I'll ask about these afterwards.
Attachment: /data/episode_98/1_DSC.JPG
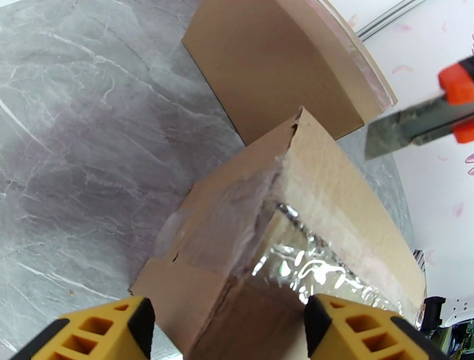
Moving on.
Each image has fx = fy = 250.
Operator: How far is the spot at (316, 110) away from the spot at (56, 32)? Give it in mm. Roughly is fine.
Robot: The Euclidean distance from the spot at (316, 110) to the spot at (56, 32) measures 342 mm.
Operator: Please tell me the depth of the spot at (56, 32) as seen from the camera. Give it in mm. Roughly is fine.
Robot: The camera sees the spot at (56, 32) at a depth of 214 mm.
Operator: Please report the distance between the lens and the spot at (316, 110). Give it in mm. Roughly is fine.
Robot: The spot at (316, 110) is at a depth of 212 mm.
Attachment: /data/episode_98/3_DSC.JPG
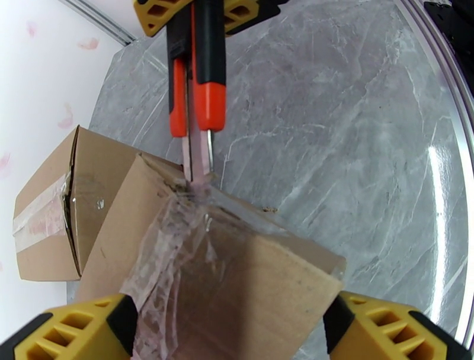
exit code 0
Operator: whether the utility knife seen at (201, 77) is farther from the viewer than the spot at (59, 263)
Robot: No.
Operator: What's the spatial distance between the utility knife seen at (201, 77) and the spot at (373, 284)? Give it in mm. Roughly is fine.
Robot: The utility knife seen at (201, 77) and the spot at (373, 284) sit about 227 mm from each other.
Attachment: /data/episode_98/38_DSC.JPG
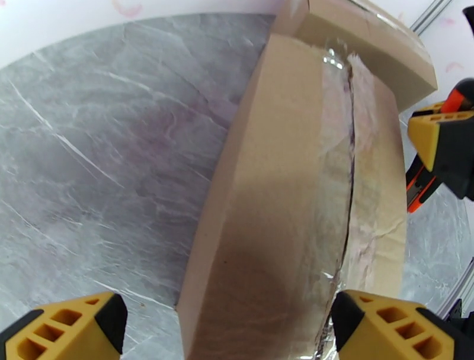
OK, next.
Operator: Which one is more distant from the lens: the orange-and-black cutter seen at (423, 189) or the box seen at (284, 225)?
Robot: Depth comparison of the orange-and-black cutter seen at (423, 189) and the box seen at (284, 225): the farther is the orange-and-black cutter.
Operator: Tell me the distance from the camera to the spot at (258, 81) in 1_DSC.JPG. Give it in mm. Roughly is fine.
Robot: Looking through the camera, the spot at (258, 81) in 1_DSC.JPG is about 248 mm away.
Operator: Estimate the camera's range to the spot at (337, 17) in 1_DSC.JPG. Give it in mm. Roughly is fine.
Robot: Judging by eye, the spot at (337, 17) in 1_DSC.JPG is 207 mm from the camera.
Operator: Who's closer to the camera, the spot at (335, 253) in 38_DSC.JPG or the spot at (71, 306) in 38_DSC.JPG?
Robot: Comparing how far the spot at (335, 253) in 38_DSC.JPG and the spot at (71, 306) in 38_DSC.JPG are from the camera, the nearer is the spot at (71, 306) in 38_DSC.JPG.
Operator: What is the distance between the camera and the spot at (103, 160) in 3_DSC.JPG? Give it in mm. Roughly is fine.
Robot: The spot at (103, 160) in 3_DSC.JPG is at a depth of 205 mm.
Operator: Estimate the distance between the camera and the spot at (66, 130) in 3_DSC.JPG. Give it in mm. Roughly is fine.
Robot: Measured from the camera, the spot at (66, 130) in 3_DSC.JPG is 479 mm away.
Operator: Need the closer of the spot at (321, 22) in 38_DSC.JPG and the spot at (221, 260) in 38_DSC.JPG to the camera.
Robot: From the camera's viewpoint, the closer of the spot at (321, 22) in 38_DSC.JPG and the spot at (221, 260) in 38_DSC.JPG is the spot at (221, 260) in 38_DSC.JPG.
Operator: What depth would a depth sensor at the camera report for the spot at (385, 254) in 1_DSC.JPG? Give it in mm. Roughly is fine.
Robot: The distance from the camera to the spot at (385, 254) in 1_DSC.JPG comes out to 145 mm.
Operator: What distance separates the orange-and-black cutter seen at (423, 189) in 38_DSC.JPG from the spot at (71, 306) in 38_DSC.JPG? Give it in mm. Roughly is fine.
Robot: Going straight from the orange-and-black cutter seen at (423, 189) in 38_DSC.JPG to the spot at (71, 306) in 38_DSC.JPG covers 246 mm.
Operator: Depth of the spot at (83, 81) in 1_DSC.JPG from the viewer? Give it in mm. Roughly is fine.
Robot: The camera is separated from the spot at (83, 81) in 1_DSC.JPG by 226 mm.
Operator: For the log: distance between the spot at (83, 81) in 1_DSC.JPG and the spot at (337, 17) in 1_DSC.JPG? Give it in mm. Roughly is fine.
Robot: The direct distance between the spot at (83, 81) in 1_DSC.JPG and the spot at (337, 17) in 1_DSC.JPG works out to 294 mm.
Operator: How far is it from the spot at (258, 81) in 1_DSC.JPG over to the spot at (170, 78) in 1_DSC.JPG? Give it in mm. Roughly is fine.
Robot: Going straight from the spot at (258, 81) in 1_DSC.JPG to the spot at (170, 78) in 1_DSC.JPG covers 116 mm.
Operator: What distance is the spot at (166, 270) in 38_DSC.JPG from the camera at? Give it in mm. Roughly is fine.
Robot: The distance from the camera to the spot at (166, 270) in 38_DSC.JPG comes out to 253 mm.
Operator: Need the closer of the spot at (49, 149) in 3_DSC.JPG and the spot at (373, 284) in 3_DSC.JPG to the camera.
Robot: Of the two, the spot at (49, 149) in 3_DSC.JPG and the spot at (373, 284) in 3_DSC.JPG, the one nearest the camera is the spot at (373, 284) in 3_DSC.JPG.
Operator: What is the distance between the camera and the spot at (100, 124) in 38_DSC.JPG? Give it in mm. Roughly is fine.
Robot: Seen from the camera, the spot at (100, 124) in 38_DSC.JPG lies at a depth of 282 mm.
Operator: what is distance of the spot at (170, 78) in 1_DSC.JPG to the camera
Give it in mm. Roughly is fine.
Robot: The scene depth at the spot at (170, 78) in 1_DSC.JPG is 288 mm.
